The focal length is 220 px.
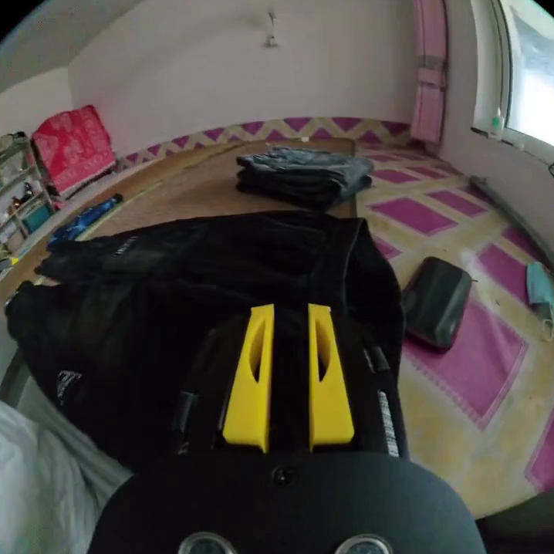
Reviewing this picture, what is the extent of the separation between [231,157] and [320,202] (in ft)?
3.828

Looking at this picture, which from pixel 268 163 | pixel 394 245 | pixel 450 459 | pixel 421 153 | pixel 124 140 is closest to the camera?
pixel 450 459

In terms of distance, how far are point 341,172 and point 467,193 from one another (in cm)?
75.2

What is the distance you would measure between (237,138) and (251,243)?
7.347ft

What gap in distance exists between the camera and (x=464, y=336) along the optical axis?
25.7 centimetres

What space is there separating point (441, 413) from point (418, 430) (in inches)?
1.59

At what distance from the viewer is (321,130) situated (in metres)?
1.875

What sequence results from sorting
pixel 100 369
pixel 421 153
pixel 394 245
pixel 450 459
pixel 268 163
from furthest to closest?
pixel 421 153 → pixel 268 163 → pixel 394 245 → pixel 100 369 → pixel 450 459

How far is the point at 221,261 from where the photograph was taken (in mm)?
424

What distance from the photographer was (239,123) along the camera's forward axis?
6.684 ft

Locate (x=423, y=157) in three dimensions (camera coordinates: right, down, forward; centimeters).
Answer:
(108.5, -95.3, 131.1)

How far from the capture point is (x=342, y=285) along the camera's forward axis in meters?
0.334

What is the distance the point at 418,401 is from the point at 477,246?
48.5cm

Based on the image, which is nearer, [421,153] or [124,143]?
[421,153]

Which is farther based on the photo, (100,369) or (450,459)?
(100,369)

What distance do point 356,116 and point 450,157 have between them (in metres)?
0.998

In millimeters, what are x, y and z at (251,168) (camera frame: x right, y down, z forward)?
(-82, -348, 659)

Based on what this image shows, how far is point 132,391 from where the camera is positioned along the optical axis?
9.43 inches

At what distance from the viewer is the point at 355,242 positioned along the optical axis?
41.7 cm

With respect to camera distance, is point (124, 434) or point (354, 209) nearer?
point (124, 434)

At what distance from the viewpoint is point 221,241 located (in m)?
0.481

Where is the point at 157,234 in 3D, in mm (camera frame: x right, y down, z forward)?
(-341, -127, 570)

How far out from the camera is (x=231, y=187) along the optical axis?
81.7cm
